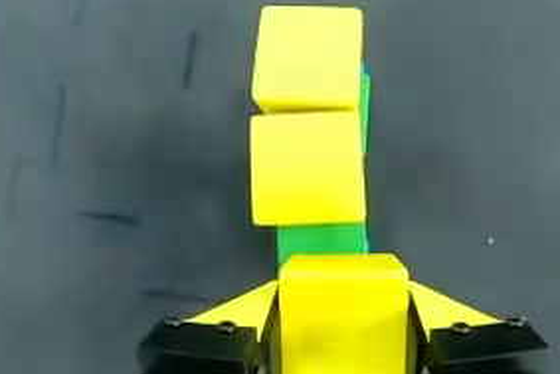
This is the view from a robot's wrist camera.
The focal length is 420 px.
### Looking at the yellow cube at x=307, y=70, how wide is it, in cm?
3.0 centimeters

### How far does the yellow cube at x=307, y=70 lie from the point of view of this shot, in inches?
4.6 inches

